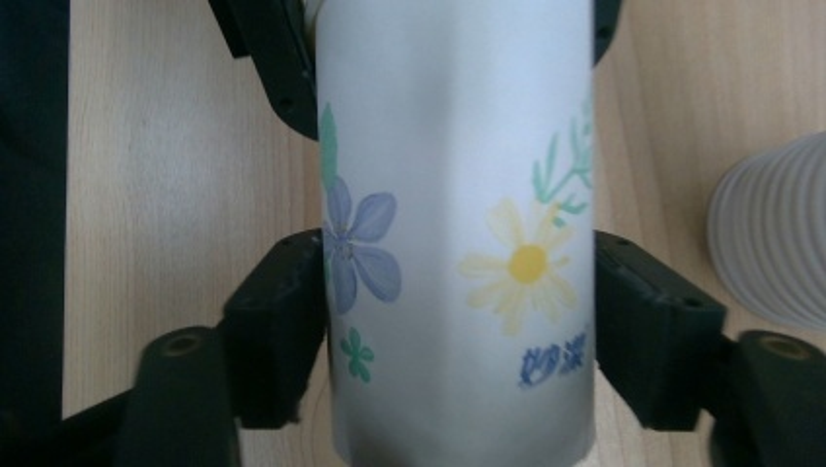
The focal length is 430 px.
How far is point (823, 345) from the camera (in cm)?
16.8
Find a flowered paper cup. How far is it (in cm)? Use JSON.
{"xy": [454, 78], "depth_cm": 5.4}
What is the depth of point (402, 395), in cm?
6.5
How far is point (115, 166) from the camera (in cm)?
16.1
